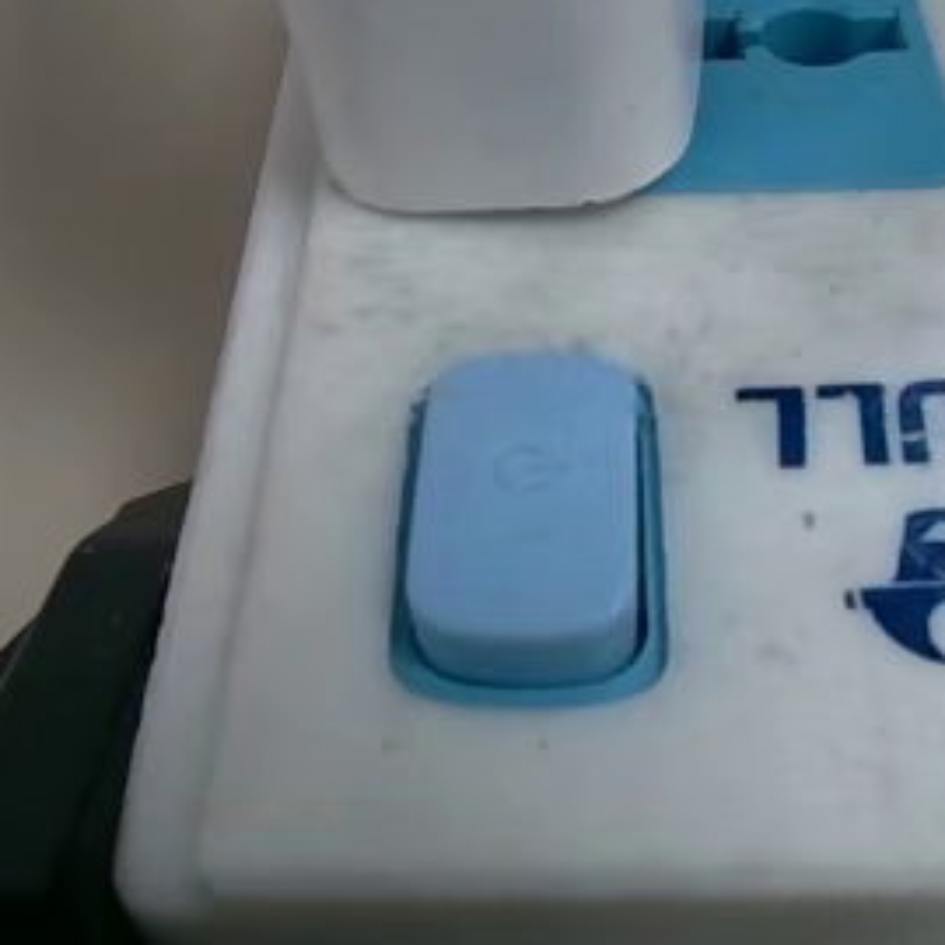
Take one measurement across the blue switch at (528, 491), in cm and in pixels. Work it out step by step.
Actual span ≈ 1.8 cm
Edge pixels: (528, 351), (528, 705)
Span in pixels = 705 - 351 = 354 px
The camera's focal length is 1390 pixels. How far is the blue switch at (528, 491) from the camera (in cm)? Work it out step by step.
Depth = focal length × actual span / span in pixels = 1390 × 1.8 / 354 = 7.1 cm
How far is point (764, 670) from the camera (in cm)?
6.4
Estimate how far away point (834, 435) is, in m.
0.071
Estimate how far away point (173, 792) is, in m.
0.061
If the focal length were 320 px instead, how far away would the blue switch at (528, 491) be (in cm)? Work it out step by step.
Depth = focal length × actual span / span in pixels = 320 × 1.8 / 354 = 1.6 cm
